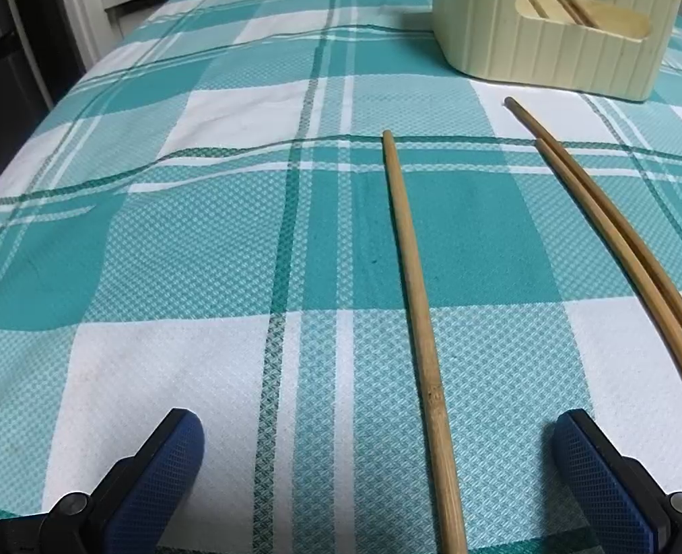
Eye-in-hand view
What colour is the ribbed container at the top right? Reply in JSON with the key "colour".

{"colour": "cream"}

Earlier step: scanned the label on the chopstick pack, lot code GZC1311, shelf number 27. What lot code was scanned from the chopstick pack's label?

Lot code GZC1311

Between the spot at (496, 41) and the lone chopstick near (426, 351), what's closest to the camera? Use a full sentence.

The spot at (496, 41) and the lone chopstick near (426, 351) differ in depth, and the closer of them is the lone chopstick near (426, 351).

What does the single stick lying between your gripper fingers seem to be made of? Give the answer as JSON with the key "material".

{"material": "wood or bamboo"}

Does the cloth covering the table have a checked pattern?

Yes, the cloth has a checked pattern.

